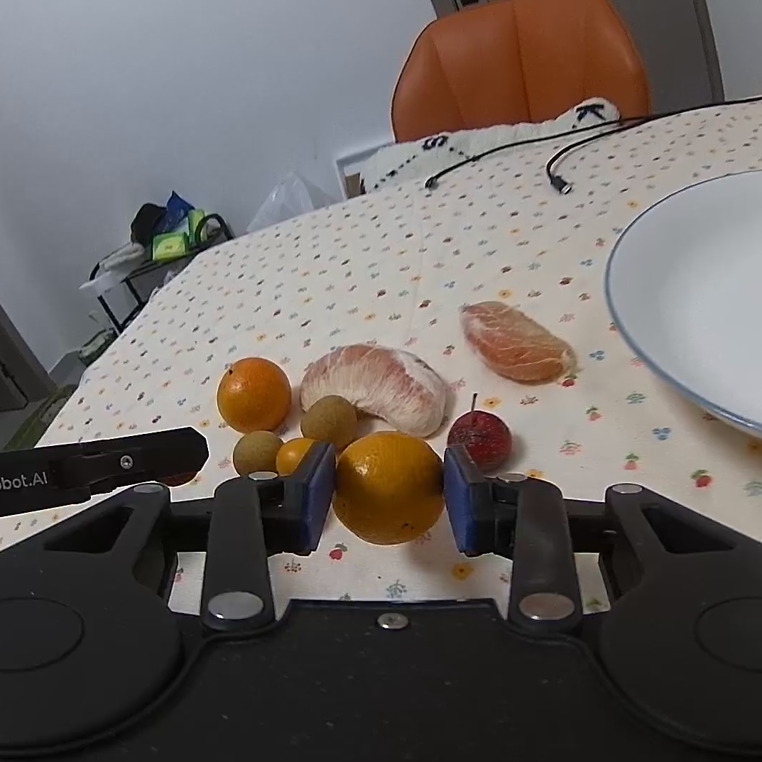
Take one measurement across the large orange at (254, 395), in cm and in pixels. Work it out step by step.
Physical size ~ 4.0 cm
Edge pixels: (216, 395), (290, 395)
Size in pixels = 290 - 216 = 74 px
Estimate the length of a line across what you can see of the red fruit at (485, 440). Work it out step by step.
Physical size ~ 2.5 cm
Edge pixels: (457, 419), (508, 457)
Size in pixels = sqrt((508 - 457)**2 + (457 - 419)**2) = 64 px
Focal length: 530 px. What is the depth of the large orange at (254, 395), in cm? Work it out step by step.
Depth = focal length * physical size / size in pixels = 530 * 4.0 / 74 = 28.6 cm
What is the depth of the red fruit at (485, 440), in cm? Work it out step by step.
Depth = focal length * physical size / size in pixels = 530 * 2.5 / 64 = 20.7 cm
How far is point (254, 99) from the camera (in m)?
1.678
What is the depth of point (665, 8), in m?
1.298
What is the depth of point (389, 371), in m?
0.255
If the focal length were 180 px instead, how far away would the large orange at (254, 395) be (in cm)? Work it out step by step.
Depth = focal length * physical size / size in pixels = 180 * 4.0 / 74 = 9.7 cm
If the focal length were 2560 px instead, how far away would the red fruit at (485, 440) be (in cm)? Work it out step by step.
Depth = focal length * physical size / size in pixels = 2560 * 2.5 / 64 = 100.0 cm
